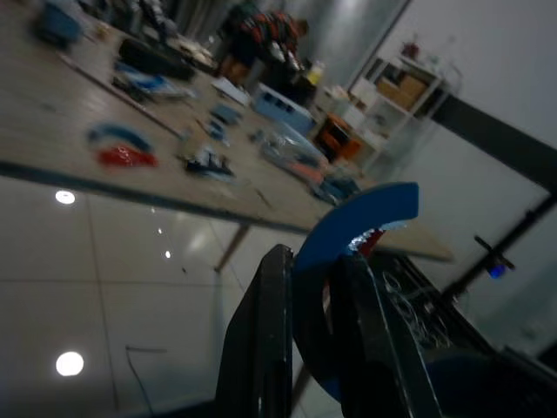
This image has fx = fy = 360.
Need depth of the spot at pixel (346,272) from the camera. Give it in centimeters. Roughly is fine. Roughly 9cm from the viewpoint.
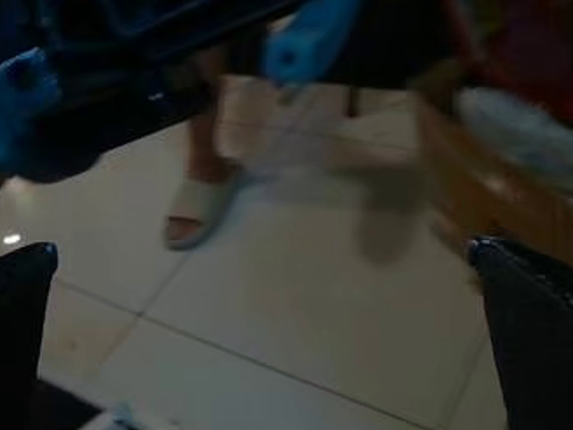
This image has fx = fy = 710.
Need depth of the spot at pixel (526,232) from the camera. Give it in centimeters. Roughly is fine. Roughly 56cm from the viewpoint.
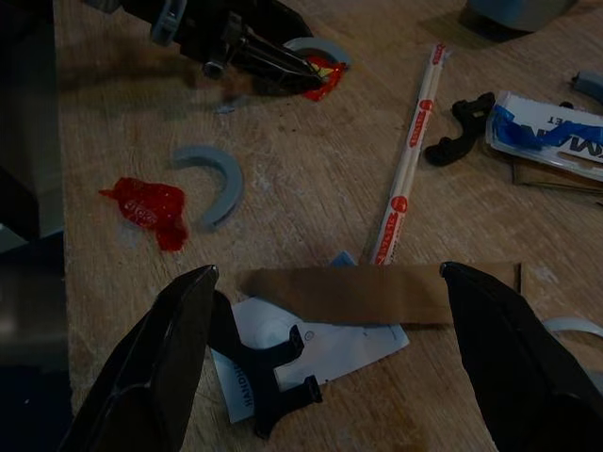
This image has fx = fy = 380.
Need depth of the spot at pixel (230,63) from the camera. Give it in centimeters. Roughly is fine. Roughly 25cm from the viewpoint.
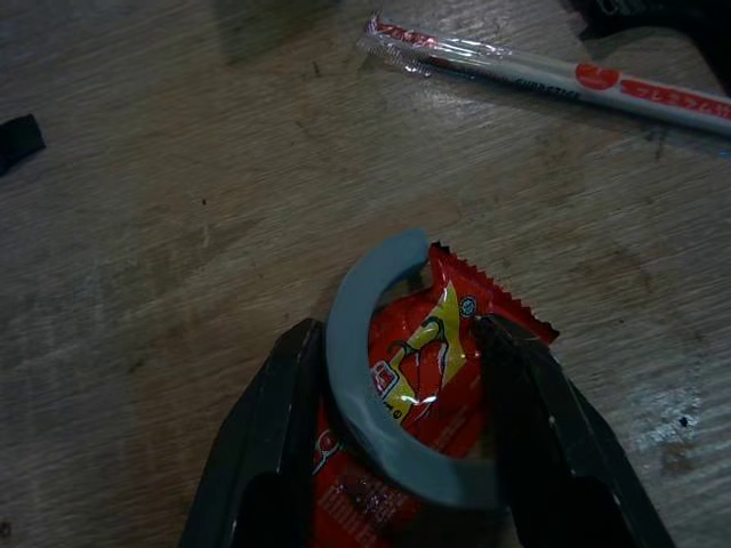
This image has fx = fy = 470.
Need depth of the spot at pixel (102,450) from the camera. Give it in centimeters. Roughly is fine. Roughly 11cm from the viewpoint.
